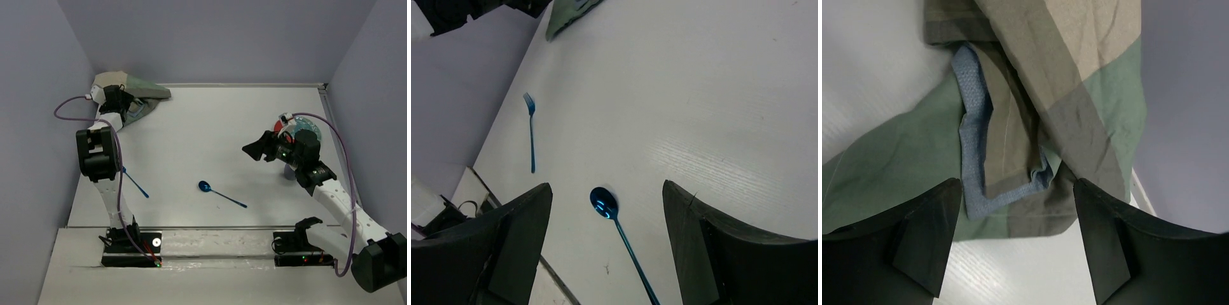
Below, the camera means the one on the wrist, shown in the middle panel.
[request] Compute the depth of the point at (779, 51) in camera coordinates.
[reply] I'd estimate 30.1 cm.
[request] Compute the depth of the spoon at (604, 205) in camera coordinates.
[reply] I'd estimate 37.9 cm.
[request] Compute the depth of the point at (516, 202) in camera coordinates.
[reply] I'd estimate 10.6 cm.
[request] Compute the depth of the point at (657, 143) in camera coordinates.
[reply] I'd estimate 36.9 cm.
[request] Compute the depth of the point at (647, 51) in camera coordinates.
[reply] I'd estimate 43.1 cm.
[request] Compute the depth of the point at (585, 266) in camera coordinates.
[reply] I'd estimate 39.3 cm.
